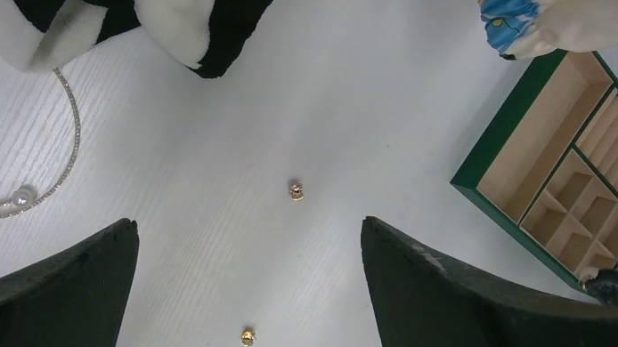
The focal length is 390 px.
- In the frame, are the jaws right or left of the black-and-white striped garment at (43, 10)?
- right
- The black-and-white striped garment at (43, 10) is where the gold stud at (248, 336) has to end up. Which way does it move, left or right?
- left
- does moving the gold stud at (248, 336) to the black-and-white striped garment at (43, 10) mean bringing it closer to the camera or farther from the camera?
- closer
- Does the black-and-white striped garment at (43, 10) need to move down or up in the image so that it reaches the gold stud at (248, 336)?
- down
